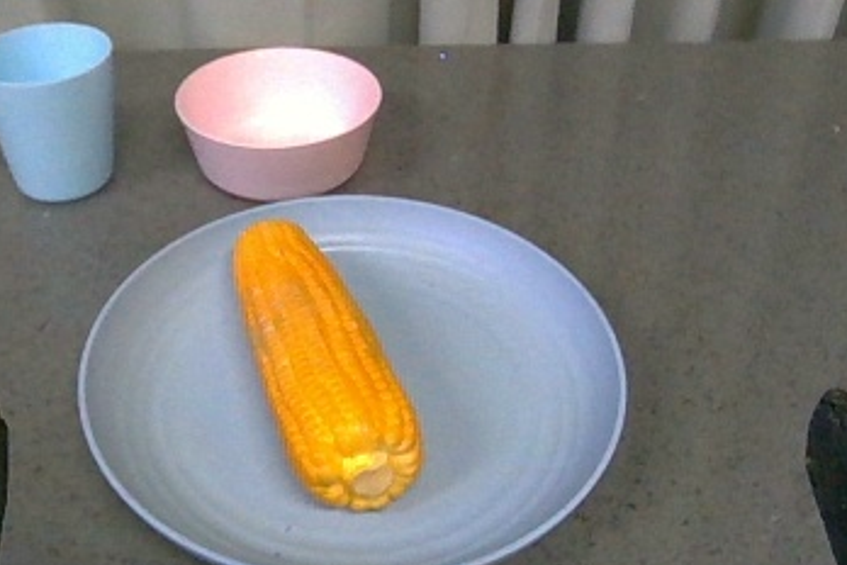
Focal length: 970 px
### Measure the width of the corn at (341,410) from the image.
5 cm

